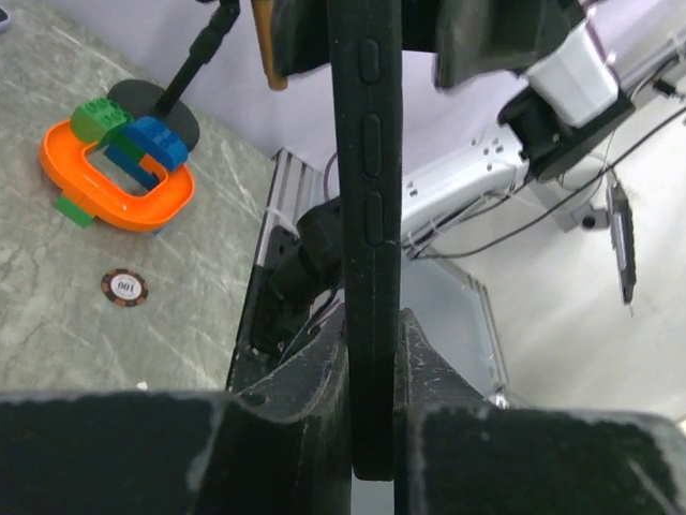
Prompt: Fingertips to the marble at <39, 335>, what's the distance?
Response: Distance is 344 mm.

